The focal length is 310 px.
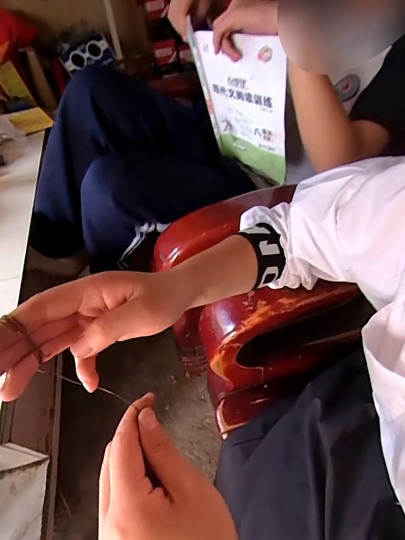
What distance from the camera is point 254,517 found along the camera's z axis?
416 mm

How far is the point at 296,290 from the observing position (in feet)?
1.430

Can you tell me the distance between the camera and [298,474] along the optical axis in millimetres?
422

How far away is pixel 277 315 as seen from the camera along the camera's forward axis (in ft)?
1.437

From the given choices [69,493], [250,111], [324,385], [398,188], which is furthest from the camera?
[69,493]

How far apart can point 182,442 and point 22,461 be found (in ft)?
1.270

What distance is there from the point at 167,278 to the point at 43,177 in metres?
0.635

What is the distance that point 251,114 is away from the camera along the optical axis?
2.065 feet

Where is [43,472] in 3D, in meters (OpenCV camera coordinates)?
(-0.373, 0.477, 0.727)

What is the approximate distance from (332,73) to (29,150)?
2.839ft

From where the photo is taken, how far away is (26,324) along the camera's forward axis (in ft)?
0.662

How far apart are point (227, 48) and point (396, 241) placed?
480 mm

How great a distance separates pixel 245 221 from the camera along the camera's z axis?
428 mm

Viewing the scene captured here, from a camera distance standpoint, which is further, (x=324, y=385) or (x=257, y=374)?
(x=257, y=374)

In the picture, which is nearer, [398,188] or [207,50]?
[398,188]

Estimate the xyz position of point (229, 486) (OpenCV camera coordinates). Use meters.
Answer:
(0.045, 0.355, 0.508)

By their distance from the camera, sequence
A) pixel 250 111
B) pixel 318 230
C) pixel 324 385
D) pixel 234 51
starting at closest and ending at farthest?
1. pixel 318 230
2. pixel 324 385
3. pixel 234 51
4. pixel 250 111

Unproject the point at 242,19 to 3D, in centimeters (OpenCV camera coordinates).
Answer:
(6.3, -39.3, 48.5)

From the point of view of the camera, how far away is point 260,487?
17.86 inches

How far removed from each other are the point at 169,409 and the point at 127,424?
729mm

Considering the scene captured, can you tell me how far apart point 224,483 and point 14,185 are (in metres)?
0.918

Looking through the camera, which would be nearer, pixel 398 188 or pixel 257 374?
pixel 398 188

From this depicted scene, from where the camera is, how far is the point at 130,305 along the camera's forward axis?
0.233 metres
